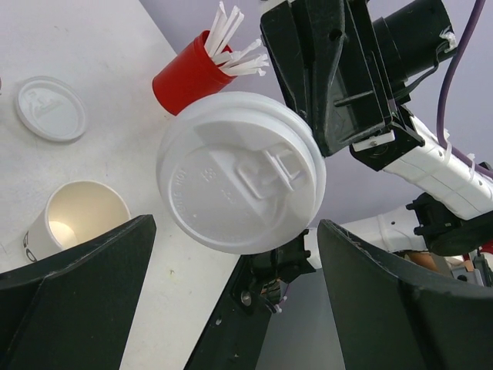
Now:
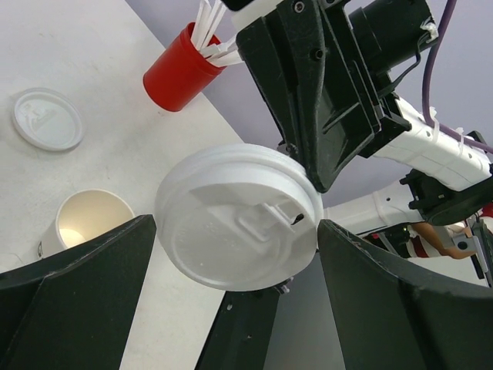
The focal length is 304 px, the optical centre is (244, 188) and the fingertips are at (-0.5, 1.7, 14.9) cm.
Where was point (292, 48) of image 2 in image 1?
[312, 30]
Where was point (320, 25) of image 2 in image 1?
[342, 9]
